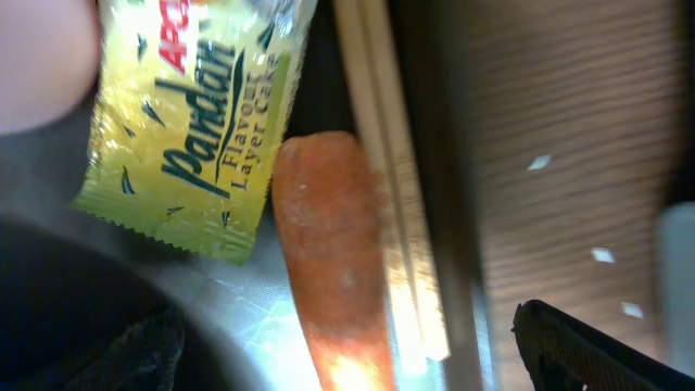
1. From the camera, how far is the point at <609, 212>? Answer in a sentence.
The point at <609, 212> sits about 12.8 cm away.
2. The point at <467, 363> is how far from the camera? Answer in a sentence.
I'd say 12.8 cm.
3. How much distance separates the camera from the point at <581, 210>? Answer in a sentence.
The camera is 12.7 cm from the point at <581, 210>.
4. Given 22 cm, is the point at <25, 183> nearer the camera than that? Reply YES or NO.
YES
